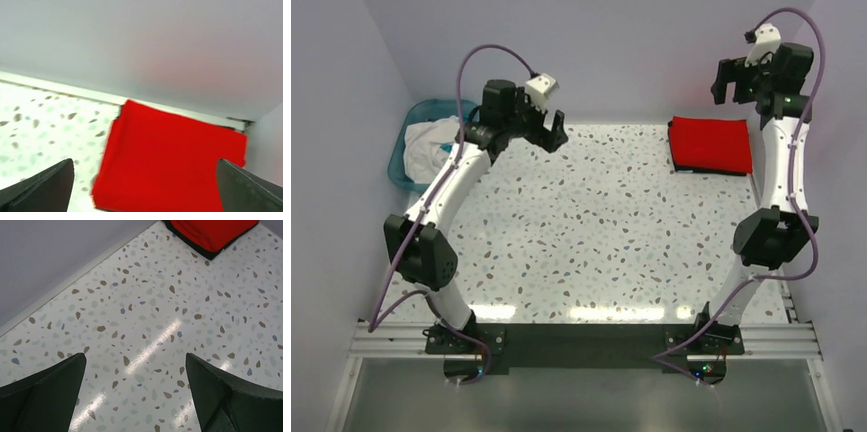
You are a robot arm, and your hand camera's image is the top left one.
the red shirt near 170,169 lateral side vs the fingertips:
Right
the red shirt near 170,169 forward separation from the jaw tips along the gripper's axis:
171 millimeters
